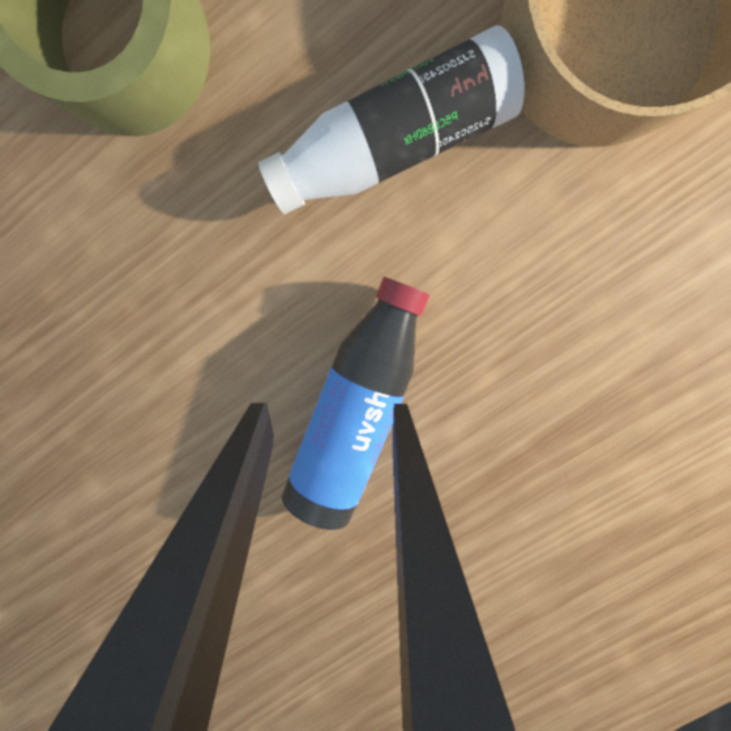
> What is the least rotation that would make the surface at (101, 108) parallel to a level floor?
90 deg.
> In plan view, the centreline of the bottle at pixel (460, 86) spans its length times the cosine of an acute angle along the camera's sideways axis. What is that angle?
24 deg.
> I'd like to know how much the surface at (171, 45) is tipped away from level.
90 deg.
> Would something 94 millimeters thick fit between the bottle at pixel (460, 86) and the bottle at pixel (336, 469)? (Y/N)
N.
